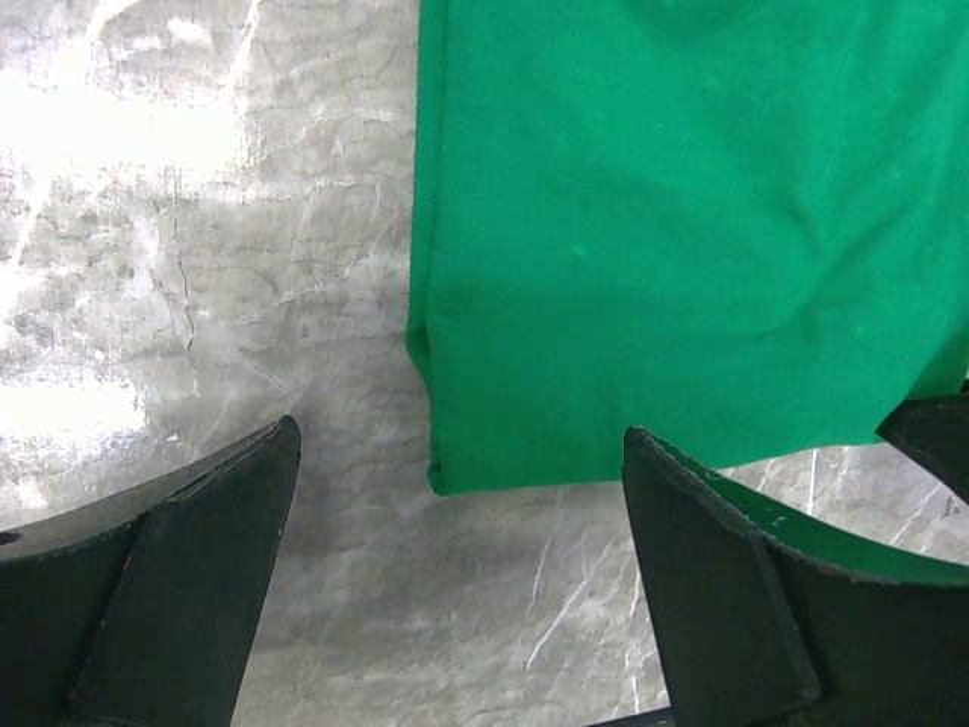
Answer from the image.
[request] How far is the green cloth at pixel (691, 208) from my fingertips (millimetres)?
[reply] 108
